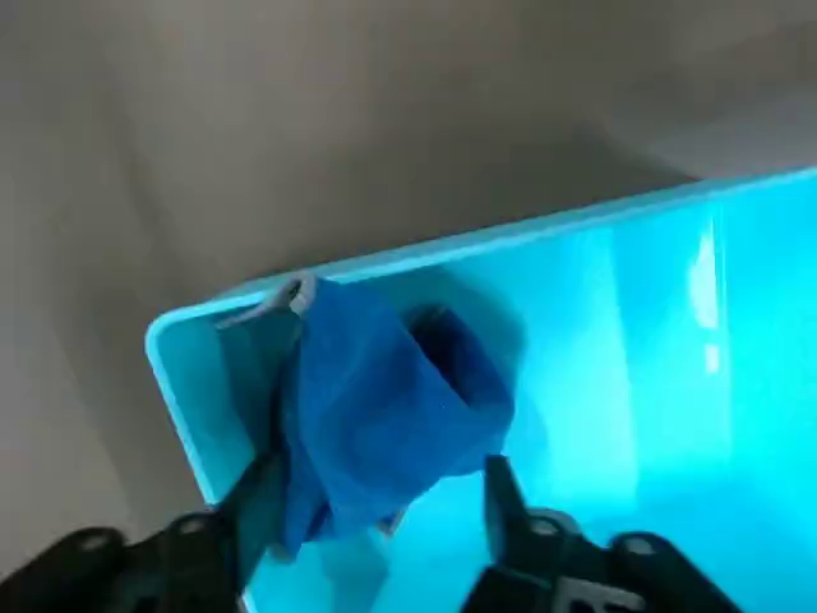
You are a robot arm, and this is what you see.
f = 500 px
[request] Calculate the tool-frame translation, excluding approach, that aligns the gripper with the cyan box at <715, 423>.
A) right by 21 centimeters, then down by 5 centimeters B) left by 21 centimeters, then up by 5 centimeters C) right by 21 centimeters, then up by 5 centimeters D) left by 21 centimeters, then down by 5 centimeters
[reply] A
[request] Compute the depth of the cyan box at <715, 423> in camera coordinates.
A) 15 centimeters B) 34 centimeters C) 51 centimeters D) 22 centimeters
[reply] B
